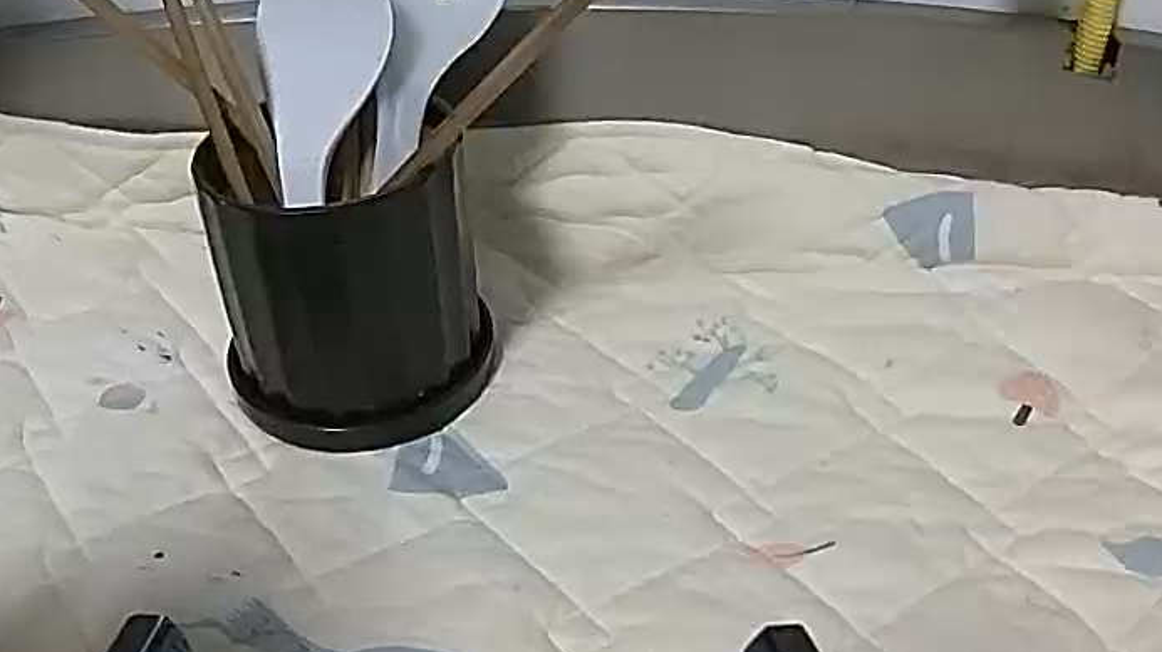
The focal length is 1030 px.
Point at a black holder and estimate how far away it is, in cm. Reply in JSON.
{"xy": [366, 339], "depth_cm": 37.8}
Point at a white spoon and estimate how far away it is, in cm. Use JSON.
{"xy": [329, 20], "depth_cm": 38.8}
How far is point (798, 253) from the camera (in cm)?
46.3
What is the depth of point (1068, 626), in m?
0.30
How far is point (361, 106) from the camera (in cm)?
38.7
